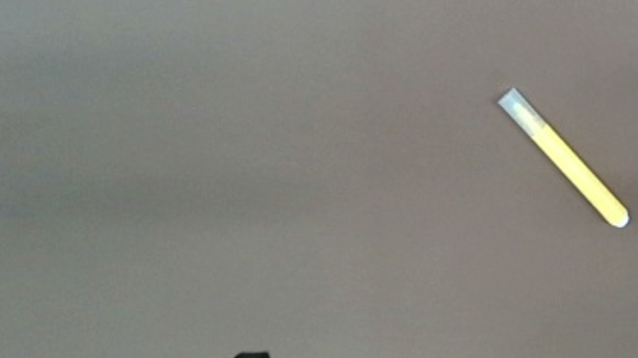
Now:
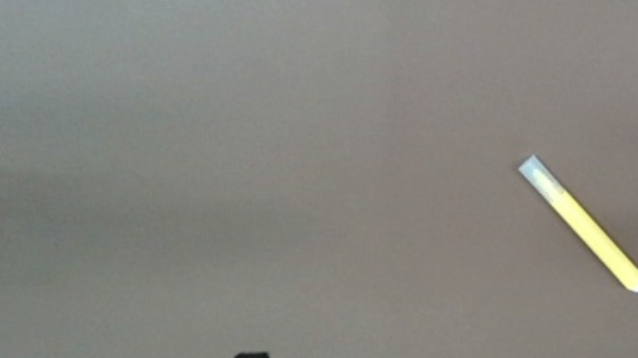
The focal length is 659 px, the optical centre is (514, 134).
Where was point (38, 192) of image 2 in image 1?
[0, 131]
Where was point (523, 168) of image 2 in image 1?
[503, 102]
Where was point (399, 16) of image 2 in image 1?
out of view
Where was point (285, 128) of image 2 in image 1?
[255, 61]
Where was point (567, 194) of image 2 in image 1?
[549, 128]
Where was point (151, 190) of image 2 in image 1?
[119, 128]
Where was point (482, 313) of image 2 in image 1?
[464, 250]
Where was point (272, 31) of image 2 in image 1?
out of view
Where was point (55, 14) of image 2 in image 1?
out of view
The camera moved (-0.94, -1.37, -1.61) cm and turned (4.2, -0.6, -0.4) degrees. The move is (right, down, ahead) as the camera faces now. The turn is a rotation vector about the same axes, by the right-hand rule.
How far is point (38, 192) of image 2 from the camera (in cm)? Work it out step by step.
Match in image 1: (0, 131)
Lens distortion: too large to triangulate
Estimated depth ≈ 48.9 cm
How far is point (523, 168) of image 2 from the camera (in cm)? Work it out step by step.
Match in image 1: (503, 102)
Lens distortion: small
Corrected for the turn = (503, 102) rotated by (-4.2, 0.6, 0.4) degrees = (510, 150)
Shift in y = 150 − 168 = -18 px
Pixels from centre = 150 − 134 = 16 px
Depth = (focal length × move down − pixels from centre × move ahead) / shift = (659 × (-1.37) − 16 × (-1.61)) / (-18) = (-902.83 − (-25.76)) / (-18) = -877.07 / (-18) = 48.7 cm
